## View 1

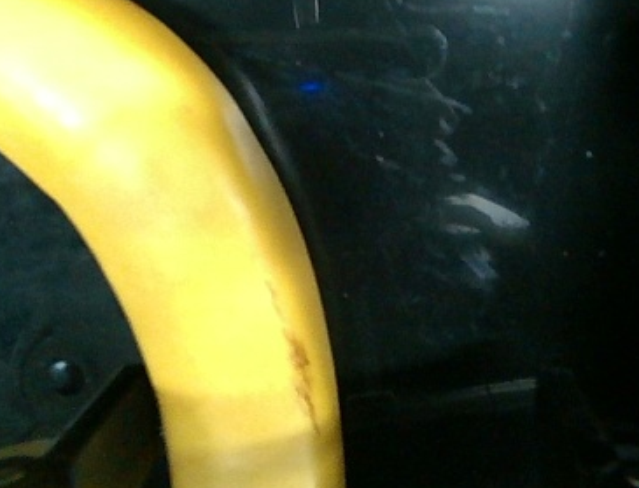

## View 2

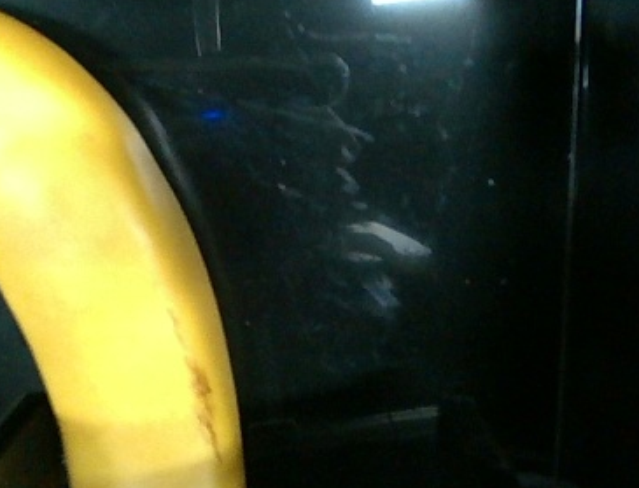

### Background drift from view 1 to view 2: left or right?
Left.

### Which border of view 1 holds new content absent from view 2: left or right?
Left.

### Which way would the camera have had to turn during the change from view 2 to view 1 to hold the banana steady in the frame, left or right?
Right.

